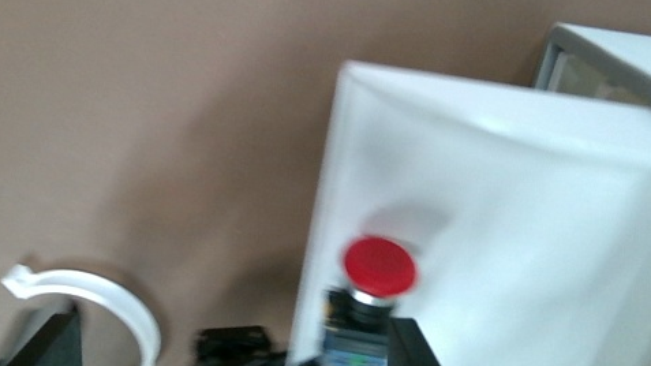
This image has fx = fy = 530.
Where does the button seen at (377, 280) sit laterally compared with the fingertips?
right: 0.063 metres
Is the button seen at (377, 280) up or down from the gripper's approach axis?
down
